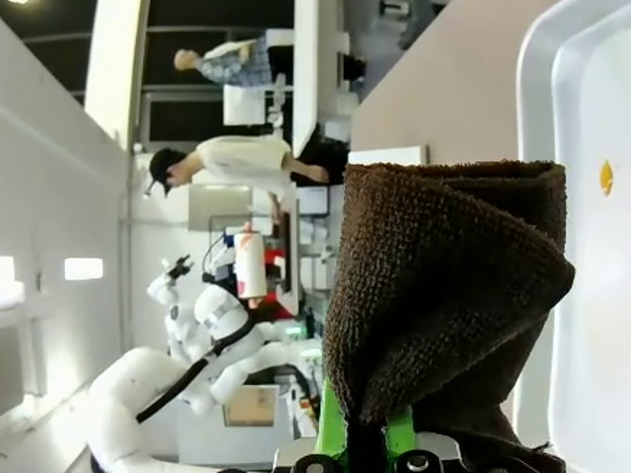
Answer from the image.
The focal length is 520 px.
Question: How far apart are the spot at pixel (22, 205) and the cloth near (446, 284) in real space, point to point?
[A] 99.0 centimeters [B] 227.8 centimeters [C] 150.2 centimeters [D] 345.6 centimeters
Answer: [D]

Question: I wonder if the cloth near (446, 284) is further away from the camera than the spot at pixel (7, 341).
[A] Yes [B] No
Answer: [B]

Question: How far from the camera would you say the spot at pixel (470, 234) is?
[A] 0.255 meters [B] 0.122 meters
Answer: [B]

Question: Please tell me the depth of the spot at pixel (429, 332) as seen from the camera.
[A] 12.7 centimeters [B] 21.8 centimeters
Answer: [A]

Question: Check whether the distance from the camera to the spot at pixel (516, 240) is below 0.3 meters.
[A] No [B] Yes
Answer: [B]

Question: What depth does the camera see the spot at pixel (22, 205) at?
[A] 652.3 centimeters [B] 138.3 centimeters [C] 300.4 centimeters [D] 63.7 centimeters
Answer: [C]

